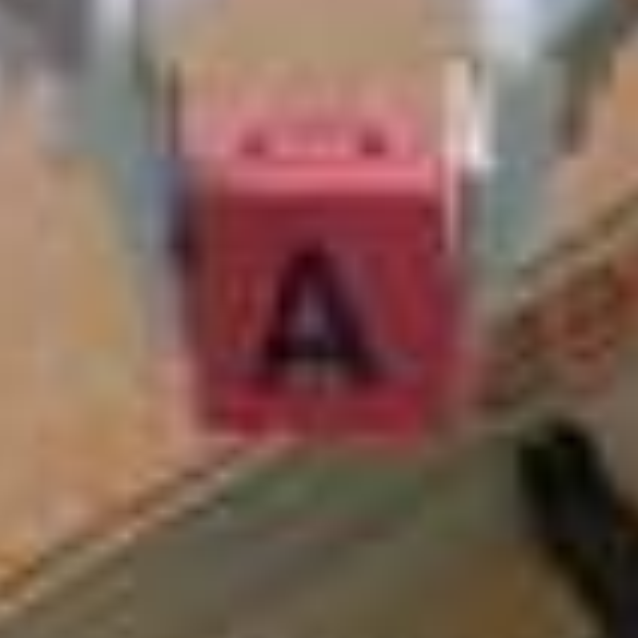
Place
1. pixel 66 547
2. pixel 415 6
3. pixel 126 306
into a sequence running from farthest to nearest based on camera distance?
pixel 415 6 → pixel 126 306 → pixel 66 547

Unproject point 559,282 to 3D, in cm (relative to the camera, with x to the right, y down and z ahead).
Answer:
(5.8, -0.9, 30.6)

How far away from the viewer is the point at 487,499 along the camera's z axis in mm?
329

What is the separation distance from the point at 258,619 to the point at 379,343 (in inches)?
5.92

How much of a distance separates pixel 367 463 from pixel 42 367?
0.345 ft

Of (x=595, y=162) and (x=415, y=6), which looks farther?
(x=415, y=6)

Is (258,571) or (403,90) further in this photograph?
(403,90)

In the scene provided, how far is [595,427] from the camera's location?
324 millimetres

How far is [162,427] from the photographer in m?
0.315

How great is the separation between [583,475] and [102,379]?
13.0 cm

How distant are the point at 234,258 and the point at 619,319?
161 mm

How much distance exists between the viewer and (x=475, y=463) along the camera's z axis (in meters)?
0.322

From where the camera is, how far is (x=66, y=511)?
30.0 cm

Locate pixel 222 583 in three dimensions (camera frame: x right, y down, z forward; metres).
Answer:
(-0.023, 0.063, 0.305)

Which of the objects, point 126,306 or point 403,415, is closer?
point 403,415

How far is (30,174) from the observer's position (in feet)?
1.631

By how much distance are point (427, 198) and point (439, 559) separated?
177 mm

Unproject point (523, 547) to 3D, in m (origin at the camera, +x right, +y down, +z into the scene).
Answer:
(0.054, 0.061, 0.338)

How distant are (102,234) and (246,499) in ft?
0.497

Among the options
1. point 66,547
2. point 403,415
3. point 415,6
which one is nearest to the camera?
point 403,415

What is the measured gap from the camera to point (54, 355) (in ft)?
1.199

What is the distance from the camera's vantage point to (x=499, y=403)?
31.3 cm

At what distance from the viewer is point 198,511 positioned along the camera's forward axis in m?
0.299
